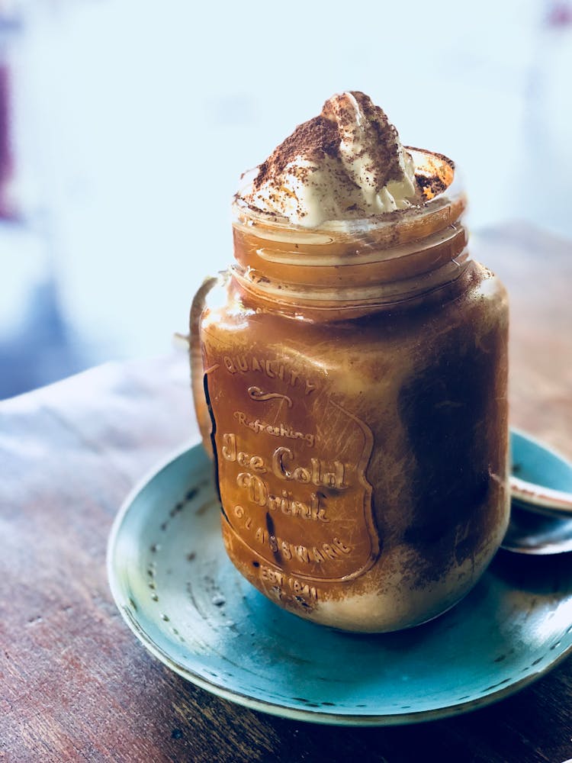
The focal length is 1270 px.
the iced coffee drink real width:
81 mm
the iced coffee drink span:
140 mm
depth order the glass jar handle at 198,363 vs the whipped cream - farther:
The glass jar handle
